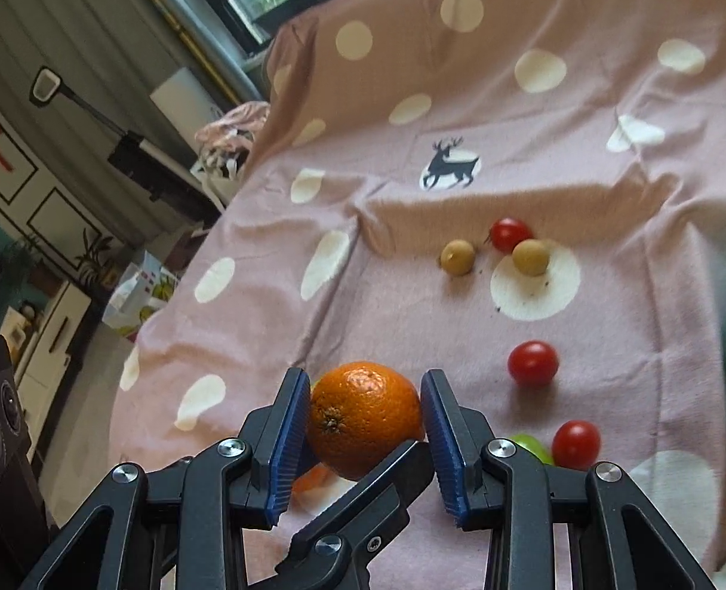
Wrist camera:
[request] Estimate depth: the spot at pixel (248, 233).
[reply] approximately 46.3 cm
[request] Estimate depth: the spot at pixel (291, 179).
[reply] approximately 50.4 cm
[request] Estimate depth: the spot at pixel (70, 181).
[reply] approximately 161.3 cm
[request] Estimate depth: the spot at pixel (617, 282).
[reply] approximately 20.1 cm
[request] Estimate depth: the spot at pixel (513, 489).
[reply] approximately 6.2 cm
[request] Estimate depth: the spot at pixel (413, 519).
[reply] approximately 18.2 cm
